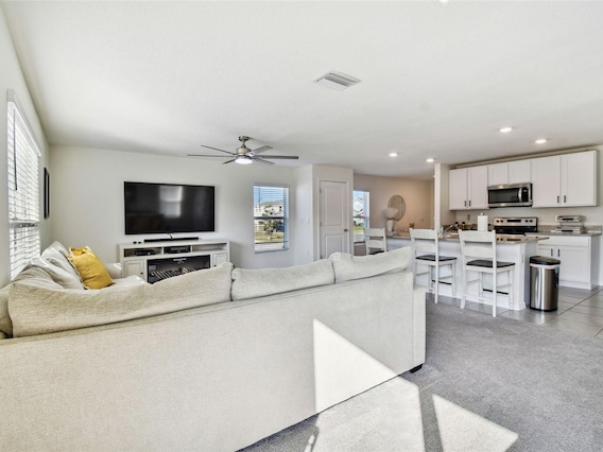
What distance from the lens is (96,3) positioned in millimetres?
1605

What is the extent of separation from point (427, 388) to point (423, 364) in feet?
1.09

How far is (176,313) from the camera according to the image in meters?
1.42

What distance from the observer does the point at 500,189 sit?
588 cm

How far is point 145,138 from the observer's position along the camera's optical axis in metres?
4.16

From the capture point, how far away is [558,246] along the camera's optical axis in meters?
5.19

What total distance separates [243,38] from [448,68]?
57.8 inches

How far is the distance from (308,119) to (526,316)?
10.7 feet

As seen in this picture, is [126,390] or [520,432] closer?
[126,390]

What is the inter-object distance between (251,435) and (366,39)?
2278 mm

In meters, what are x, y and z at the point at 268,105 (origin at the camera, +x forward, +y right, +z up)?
(3.06, -0.32, 1.14)

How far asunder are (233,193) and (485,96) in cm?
432

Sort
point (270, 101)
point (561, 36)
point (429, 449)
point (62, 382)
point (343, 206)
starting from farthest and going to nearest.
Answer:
point (343, 206)
point (270, 101)
point (561, 36)
point (429, 449)
point (62, 382)

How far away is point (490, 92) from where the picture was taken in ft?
9.22

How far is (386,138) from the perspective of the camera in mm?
4376

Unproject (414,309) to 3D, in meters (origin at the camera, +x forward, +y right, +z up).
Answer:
(2.35, 0.81, -0.60)

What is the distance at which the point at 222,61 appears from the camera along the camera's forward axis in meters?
2.20

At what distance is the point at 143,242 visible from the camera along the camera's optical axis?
5.09 m

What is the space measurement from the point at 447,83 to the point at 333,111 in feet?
3.53

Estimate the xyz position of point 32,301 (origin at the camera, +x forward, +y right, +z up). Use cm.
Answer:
(117, -99, -28)

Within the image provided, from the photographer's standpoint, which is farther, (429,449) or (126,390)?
(429,449)

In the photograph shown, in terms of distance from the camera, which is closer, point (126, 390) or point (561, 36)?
point (126, 390)

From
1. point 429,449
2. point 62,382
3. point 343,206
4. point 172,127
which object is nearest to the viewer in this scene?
point 62,382
